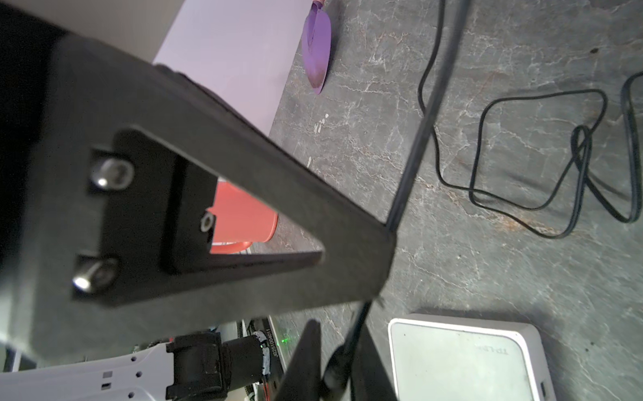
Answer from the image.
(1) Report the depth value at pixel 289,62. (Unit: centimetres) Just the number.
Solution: 50.6
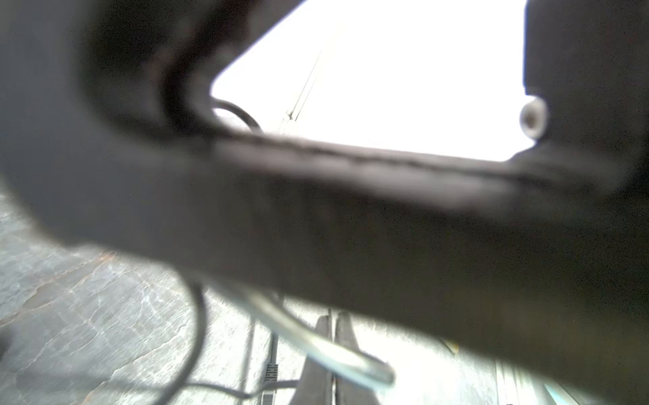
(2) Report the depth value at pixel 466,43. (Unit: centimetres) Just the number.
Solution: 45.5
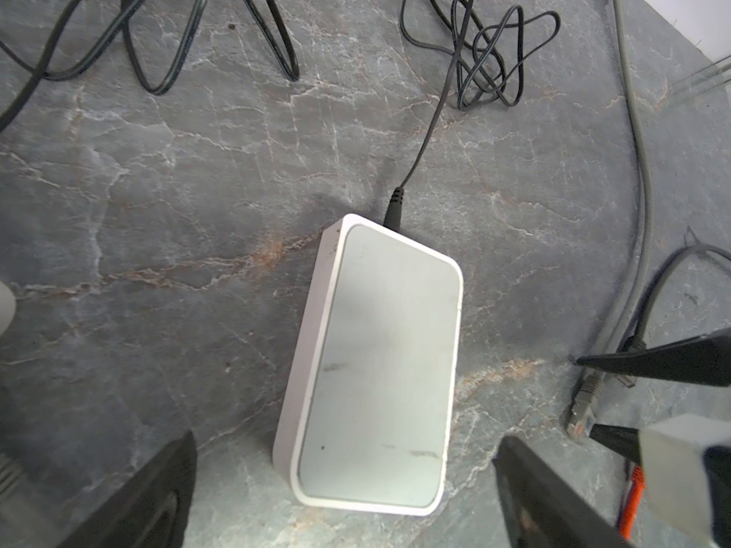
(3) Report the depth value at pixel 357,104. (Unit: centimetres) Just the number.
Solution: 18.8
